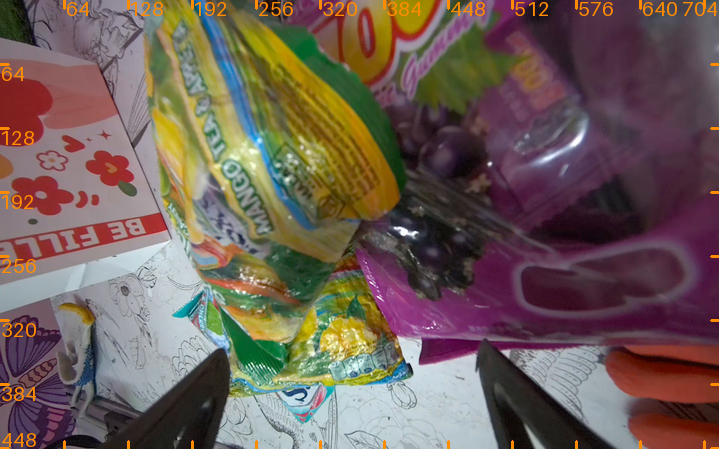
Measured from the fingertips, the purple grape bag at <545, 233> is 7.5 cm away.
